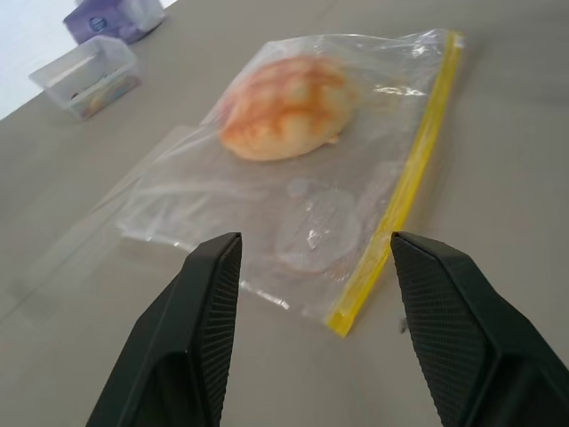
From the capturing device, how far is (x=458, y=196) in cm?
15.7

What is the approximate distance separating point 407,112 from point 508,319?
0.167m

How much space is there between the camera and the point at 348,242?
15.9cm

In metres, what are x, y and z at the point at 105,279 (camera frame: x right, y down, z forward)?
(-0.102, 0.038, 0.200)

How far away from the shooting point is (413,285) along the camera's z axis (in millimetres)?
90

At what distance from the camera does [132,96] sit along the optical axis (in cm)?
39.6

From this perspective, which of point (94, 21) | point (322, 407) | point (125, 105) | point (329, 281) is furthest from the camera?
point (94, 21)

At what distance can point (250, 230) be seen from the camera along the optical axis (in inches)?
7.20

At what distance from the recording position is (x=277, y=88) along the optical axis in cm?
21.4

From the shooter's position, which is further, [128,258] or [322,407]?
[128,258]

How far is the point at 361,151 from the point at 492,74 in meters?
0.092

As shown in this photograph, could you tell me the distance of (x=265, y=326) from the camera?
0.474 feet

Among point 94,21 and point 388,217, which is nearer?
point 388,217

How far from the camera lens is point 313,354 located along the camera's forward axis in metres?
0.131

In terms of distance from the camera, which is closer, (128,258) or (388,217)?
(388,217)

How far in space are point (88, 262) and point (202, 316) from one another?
0.187m

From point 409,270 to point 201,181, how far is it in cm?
16.2

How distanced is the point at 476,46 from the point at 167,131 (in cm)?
23.6

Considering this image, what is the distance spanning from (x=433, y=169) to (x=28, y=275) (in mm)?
261

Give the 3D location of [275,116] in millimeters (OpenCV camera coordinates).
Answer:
(-5, -57, 205)

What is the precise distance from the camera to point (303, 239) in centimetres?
16.9

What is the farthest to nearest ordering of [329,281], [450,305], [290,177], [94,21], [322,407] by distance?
[94,21]
[290,177]
[329,281]
[322,407]
[450,305]

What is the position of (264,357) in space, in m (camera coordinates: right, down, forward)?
(-0.008, 0.055, 0.136)
